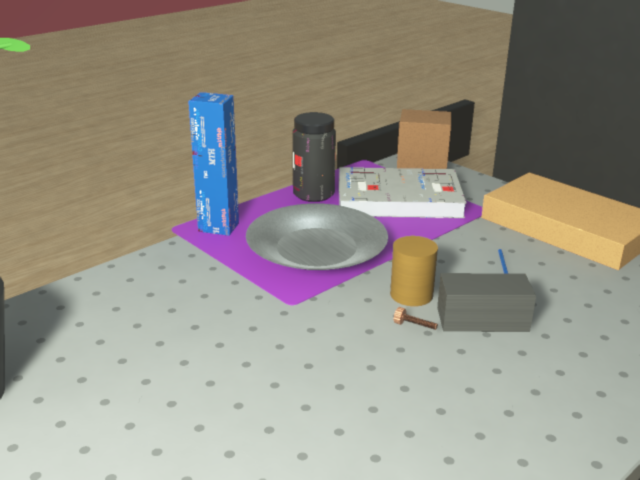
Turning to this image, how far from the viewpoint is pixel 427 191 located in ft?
3.672

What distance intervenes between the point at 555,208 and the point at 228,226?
44.9 centimetres

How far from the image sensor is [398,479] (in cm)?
65.4

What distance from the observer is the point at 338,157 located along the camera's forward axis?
2.791 m

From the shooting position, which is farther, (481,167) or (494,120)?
(494,120)

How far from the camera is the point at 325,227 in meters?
1.056

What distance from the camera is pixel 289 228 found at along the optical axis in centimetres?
104.8

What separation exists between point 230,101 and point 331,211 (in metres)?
0.212

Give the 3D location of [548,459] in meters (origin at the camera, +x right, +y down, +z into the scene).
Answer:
(0.203, 0.195, 0.677)

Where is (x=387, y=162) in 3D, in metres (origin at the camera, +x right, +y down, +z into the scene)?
(0.114, -0.131, 1.285)

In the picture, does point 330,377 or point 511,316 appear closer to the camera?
point 330,377

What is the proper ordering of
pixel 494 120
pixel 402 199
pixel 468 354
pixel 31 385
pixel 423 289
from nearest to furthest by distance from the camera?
pixel 31 385 → pixel 468 354 → pixel 423 289 → pixel 402 199 → pixel 494 120

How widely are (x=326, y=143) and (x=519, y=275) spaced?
36.3 centimetres

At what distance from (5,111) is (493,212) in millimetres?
3287

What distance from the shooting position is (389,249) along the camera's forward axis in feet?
3.321

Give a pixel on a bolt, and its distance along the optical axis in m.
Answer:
(403, 317), 0.855 m

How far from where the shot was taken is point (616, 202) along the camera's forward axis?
106.7 centimetres

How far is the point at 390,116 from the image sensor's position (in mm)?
3759
